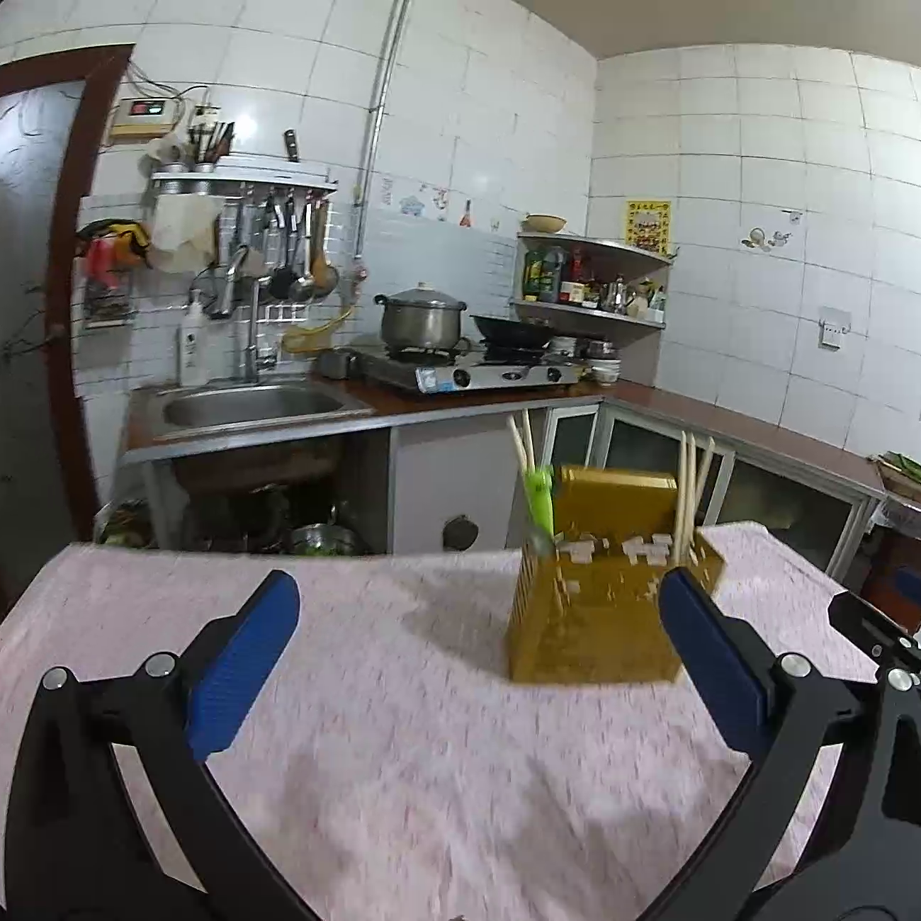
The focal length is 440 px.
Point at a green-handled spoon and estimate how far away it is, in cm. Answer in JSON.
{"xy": [540, 503], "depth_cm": 32.0}
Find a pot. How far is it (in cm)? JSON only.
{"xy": [420, 319], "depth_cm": 121.5}
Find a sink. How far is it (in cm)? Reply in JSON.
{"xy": [250, 407], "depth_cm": 99.6}
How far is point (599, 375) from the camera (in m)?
1.88
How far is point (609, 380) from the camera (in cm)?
190.0
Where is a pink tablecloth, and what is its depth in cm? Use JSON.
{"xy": [370, 673], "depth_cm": 31.4}
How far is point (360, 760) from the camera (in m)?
0.23
